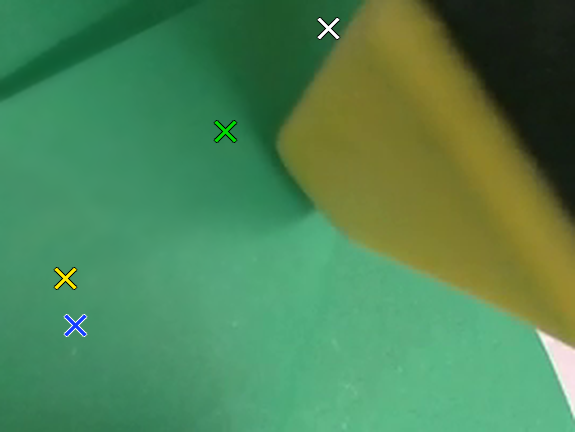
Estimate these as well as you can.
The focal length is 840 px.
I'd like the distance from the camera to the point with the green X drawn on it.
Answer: 4.0in
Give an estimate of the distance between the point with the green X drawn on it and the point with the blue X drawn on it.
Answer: 1.2in
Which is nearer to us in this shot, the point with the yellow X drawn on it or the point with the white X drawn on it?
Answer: the point with the yellow X drawn on it
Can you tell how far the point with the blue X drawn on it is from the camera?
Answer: 3.4in
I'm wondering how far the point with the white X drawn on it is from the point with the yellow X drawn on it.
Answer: 1.9in
